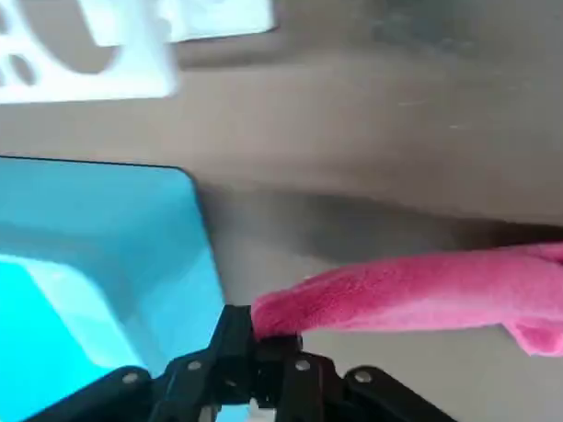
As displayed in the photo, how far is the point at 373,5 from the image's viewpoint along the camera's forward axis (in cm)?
15.0

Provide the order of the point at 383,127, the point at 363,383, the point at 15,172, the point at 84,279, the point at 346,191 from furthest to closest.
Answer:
1. the point at 15,172
2. the point at 346,191
3. the point at 383,127
4. the point at 84,279
5. the point at 363,383

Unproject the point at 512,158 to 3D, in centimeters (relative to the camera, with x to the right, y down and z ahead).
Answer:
(11.1, -2.5, 16.9)

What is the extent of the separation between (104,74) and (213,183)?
0.451 ft

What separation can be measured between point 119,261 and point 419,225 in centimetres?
16.1

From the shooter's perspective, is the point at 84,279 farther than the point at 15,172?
No

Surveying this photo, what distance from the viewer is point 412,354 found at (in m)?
0.274

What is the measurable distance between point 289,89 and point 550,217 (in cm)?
14.9

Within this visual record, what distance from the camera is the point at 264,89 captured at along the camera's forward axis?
18.4 cm

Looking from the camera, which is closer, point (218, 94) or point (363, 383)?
point (363, 383)

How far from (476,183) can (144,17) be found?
16.7cm

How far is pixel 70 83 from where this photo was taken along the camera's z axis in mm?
98

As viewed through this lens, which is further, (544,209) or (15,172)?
(15,172)

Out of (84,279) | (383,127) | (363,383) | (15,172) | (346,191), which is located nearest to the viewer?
(363,383)

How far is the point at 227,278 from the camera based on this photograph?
0.282 meters

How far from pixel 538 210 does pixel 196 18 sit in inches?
7.61

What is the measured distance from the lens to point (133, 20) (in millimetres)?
85

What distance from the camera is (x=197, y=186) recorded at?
235 mm

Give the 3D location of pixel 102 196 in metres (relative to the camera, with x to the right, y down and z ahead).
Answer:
(-0.103, -0.008, 0.205)

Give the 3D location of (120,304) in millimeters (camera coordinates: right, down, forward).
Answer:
(-76, 44, 167)

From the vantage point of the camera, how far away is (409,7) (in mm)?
146

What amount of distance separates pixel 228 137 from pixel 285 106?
0.133 feet

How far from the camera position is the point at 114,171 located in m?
0.236
